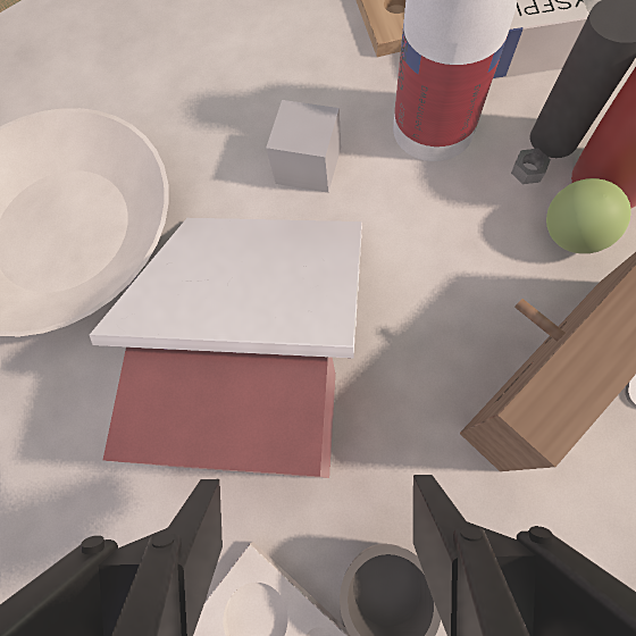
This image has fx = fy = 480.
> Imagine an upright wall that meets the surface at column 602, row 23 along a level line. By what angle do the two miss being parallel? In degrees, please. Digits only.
90
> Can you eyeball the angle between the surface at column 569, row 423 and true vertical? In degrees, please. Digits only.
90
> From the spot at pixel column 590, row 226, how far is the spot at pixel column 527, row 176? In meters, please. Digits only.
0.061
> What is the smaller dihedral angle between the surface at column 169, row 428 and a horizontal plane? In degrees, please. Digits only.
0
